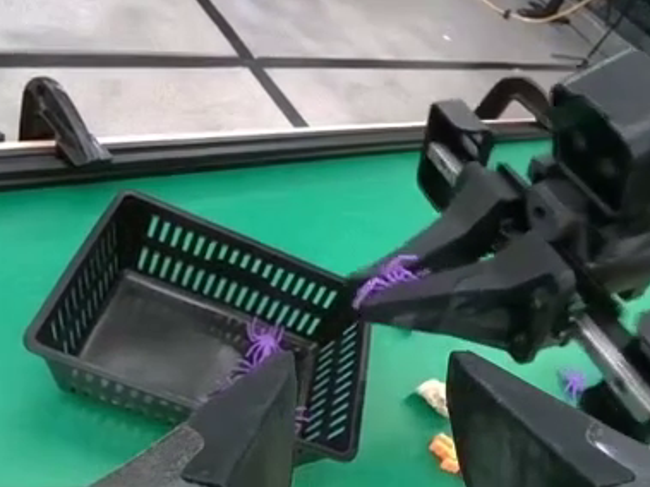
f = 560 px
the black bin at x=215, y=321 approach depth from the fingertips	0.217m
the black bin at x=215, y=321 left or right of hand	left
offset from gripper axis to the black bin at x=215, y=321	0.076m to the left, 0.084m down
